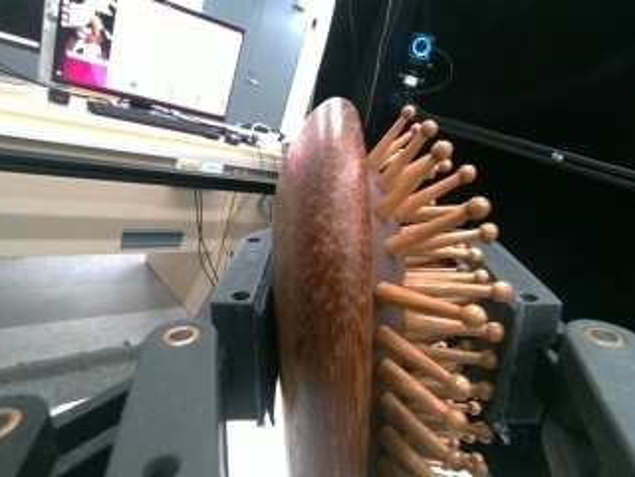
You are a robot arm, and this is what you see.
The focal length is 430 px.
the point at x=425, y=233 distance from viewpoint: 9.3 cm
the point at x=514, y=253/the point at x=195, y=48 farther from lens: the point at x=195, y=48
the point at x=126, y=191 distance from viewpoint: 134.4 cm
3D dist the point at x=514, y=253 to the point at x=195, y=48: 130.0 cm
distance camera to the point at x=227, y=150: 150.5 cm
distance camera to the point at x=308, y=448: 7.4 cm
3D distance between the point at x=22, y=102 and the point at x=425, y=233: 142.5 cm
